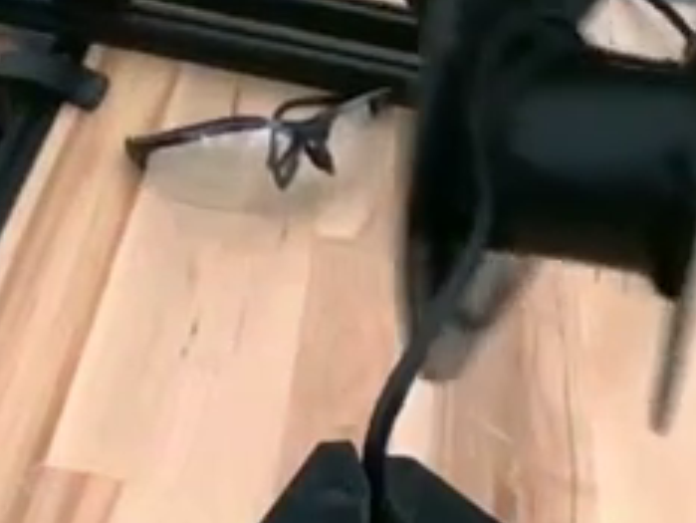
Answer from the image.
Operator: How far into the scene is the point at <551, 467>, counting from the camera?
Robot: 15.8 in
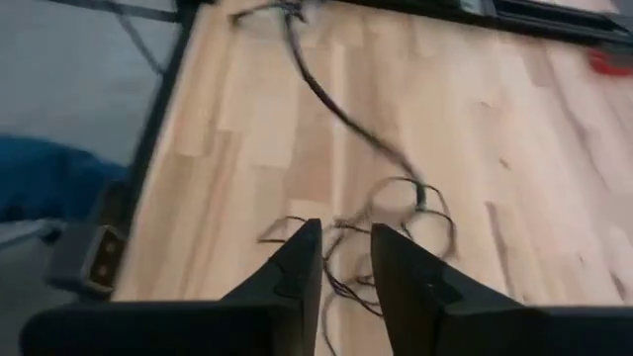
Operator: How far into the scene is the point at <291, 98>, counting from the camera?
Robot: 15.2 in
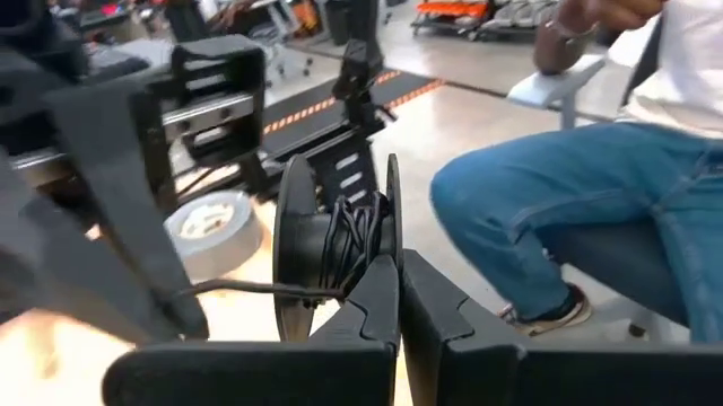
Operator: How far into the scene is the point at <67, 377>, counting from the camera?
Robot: 16.0 in
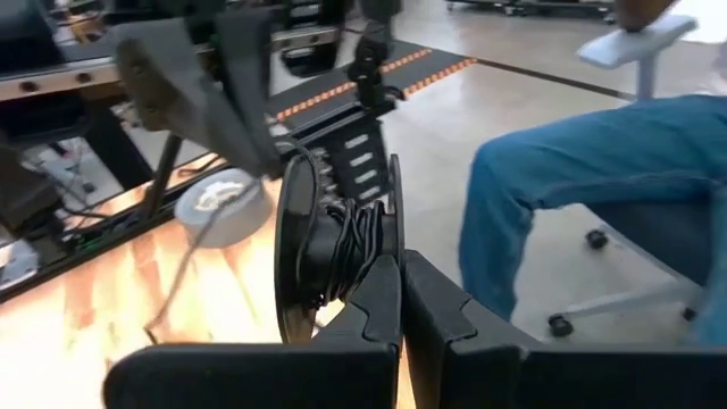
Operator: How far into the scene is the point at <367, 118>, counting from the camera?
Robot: 28.9 in
